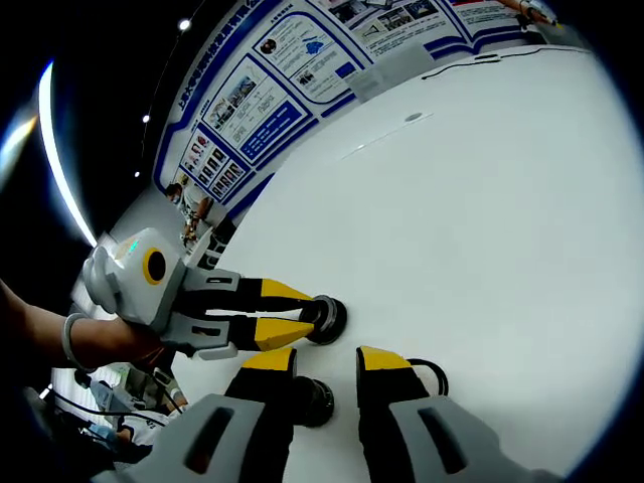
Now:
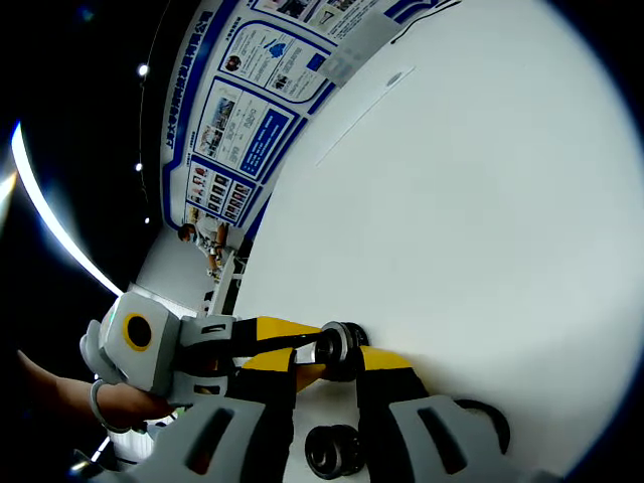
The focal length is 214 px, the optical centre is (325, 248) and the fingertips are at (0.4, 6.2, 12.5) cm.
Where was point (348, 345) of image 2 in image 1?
[333, 316]
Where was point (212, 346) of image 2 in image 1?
[216, 295]
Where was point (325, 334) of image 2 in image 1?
[316, 303]
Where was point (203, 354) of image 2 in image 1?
[205, 301]
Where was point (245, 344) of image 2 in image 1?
[248, 298]
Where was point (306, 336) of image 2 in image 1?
[300, 301]
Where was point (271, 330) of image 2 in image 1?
[273, 291]
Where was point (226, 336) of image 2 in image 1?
[232, 288]
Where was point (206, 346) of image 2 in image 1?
[210, 294]
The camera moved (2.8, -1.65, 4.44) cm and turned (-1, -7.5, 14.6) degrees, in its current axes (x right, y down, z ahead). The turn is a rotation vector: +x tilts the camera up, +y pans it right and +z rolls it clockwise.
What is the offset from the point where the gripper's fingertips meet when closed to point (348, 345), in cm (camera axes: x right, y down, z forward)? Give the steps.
Same point in image 1: (333, 316)
Lens distortion: too large to triangulate
Depth ≈ 11.9 cm
Right of the camera ≈ 1.4 cm
Down from the camera ≈ 5.9 cm
From the fingertips = (right, down, depth) − fingertips = (1.4, 5.9, 11.9) − (0.4, 6.2, 12.5) = (1.0, -0.3, -0.6) cm
Between the fingers? yes
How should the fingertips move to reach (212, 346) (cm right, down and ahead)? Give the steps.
Same point in image 1: (216, 295)
Lens distortion: too large to triangulate
Depth ≈ 13.3 cm
Right of the camera ≈ -8.6 cm
Down from the camera ≈ 7.5 cm
From the fingertips = (right, down, depth) − fingertips = (-8.6, 7.5, 13.3) − (0.4, 6.2, 12.5) = (-9.0, 1.3, 0.8) cm
Between the fingers? no
